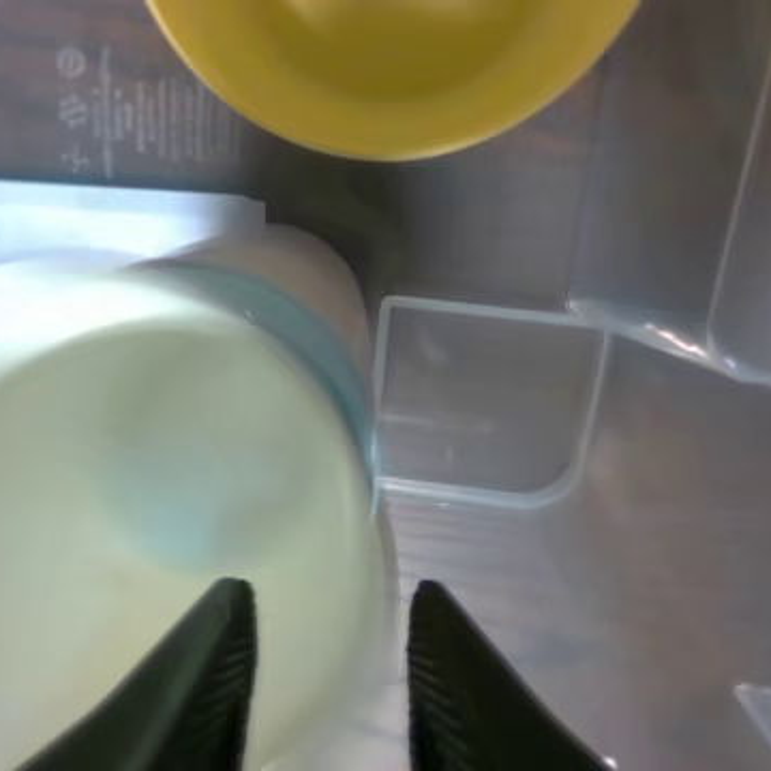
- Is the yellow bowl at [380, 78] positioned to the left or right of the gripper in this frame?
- right
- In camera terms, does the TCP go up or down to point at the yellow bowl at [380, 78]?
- up
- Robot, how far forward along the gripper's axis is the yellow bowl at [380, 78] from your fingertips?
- around 15.4 centimetres
